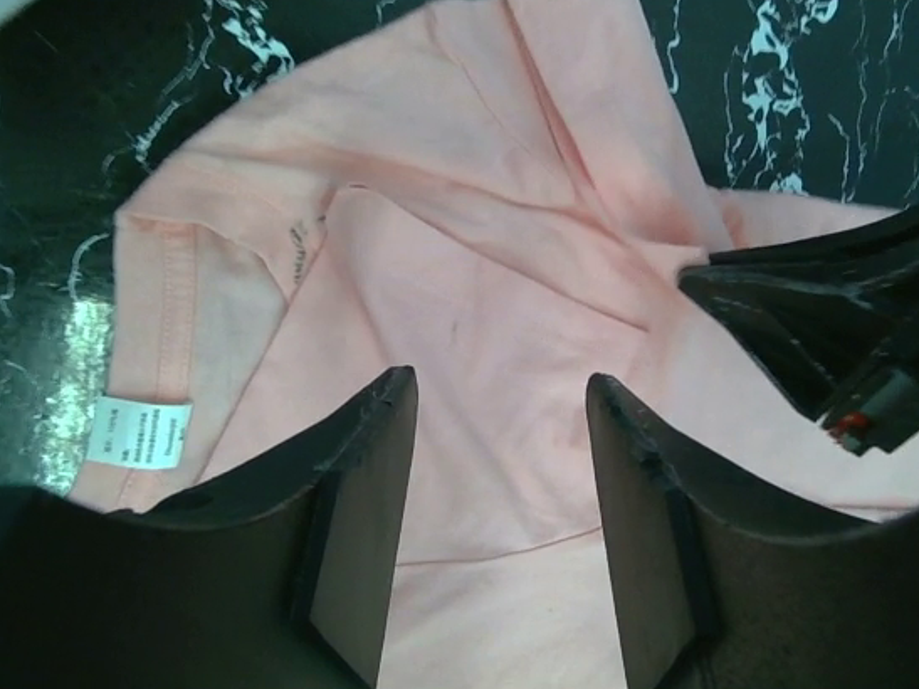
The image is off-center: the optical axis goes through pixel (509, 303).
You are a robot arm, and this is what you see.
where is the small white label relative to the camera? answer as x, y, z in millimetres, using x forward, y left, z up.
(247, 142, -50)
